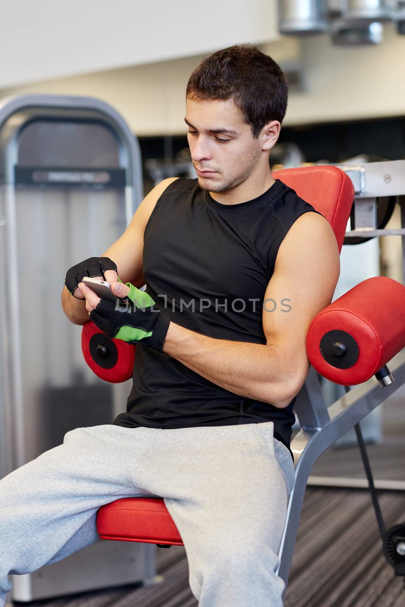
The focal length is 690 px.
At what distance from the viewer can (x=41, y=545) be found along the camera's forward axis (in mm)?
1131

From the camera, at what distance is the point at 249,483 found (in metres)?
1.04

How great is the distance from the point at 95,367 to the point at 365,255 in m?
2.08

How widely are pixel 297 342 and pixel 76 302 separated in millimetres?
460

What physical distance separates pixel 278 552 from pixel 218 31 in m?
2.75

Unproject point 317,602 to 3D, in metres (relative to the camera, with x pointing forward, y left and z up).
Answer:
(1.79, -0.30, -0.78)

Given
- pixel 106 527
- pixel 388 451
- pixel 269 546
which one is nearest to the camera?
pixel 269 546

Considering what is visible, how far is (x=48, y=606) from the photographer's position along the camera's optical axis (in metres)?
1.86

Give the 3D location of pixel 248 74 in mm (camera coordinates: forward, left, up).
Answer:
(1236, -82, 411)

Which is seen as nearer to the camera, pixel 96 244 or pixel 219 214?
pixel 219 214

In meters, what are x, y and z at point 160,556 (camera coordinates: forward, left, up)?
(2.18, 0.13, -0.80)

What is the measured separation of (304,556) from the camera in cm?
209

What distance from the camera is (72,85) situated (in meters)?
3.62

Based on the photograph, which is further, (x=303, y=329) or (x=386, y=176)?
(x=386, y=176)

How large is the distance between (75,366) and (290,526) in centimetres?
99

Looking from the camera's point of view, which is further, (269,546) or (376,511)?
(376,511)

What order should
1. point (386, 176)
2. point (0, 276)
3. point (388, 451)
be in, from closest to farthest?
point (386, 176), point (0, 276), point (388, 451)

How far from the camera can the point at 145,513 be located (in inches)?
44.6

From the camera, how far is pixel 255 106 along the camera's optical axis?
1233 mm

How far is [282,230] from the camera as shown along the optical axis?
49.3 inches

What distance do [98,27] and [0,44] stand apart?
495 millimetres

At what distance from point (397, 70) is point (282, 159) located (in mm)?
857

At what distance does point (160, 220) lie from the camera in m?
1.37
